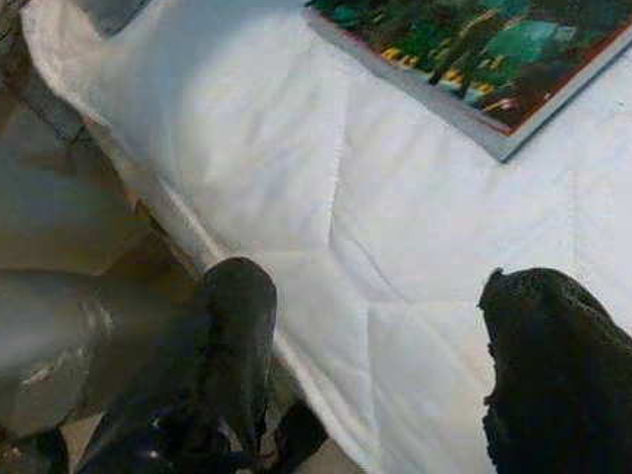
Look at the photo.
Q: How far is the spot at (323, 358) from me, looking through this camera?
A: Around 11.4 inches.
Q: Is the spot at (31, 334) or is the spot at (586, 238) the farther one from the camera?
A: The spot at (31, 334).
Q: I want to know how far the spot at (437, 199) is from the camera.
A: Around 10.2 inches.
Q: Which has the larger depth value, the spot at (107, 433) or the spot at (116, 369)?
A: The spot at (116, 369).
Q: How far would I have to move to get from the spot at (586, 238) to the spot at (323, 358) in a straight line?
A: Around 5.3 inches.
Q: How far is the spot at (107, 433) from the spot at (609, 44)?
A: Around 10.6 inches.
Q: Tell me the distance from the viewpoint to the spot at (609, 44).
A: Around 10.2 inches.
